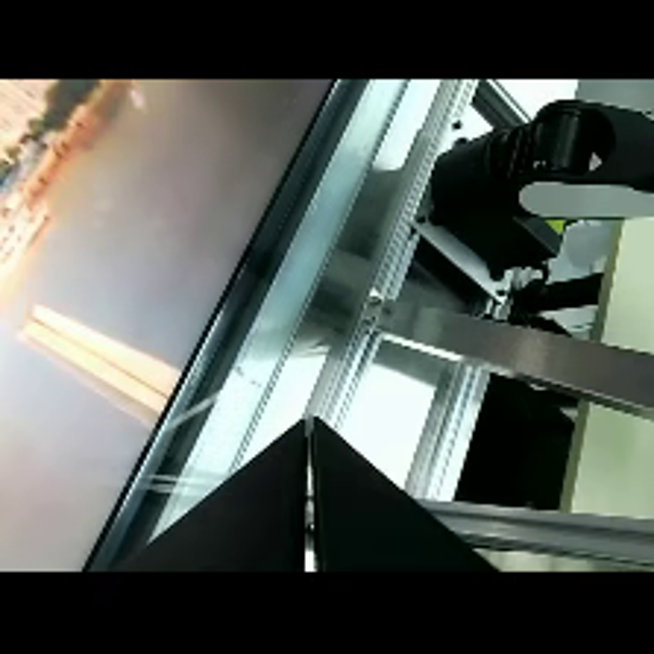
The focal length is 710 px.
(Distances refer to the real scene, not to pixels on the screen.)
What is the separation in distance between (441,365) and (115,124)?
370mm

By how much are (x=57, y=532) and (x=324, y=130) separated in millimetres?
418

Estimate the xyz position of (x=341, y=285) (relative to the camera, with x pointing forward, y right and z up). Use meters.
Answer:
(0.637, 0.013, 0.037)

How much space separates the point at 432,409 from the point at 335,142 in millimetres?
268

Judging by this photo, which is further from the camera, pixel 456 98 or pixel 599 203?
pixel 456 98

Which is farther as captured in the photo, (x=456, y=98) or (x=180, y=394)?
(x=456, y=98)

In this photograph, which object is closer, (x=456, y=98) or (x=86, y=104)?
(x=86, y=104)

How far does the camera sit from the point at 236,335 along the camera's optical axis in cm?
56.9

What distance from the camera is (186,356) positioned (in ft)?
1.771

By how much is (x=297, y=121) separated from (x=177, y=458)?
1.047 ft

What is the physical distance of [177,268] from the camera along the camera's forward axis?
542 millimetres

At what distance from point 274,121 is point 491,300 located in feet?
0.951

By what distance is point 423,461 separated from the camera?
0.662m

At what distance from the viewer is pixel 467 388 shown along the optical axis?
702 millimetres

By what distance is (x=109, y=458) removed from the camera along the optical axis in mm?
482

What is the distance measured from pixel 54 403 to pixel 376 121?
40.9 cm

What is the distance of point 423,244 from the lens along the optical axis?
2.269ft

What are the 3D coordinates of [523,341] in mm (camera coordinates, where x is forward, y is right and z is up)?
(481, 133, -10)

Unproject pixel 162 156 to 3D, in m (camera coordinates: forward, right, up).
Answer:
(0.547, -0.128, 0.133)

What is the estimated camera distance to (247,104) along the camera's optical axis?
61.0 cm

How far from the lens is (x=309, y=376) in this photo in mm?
604
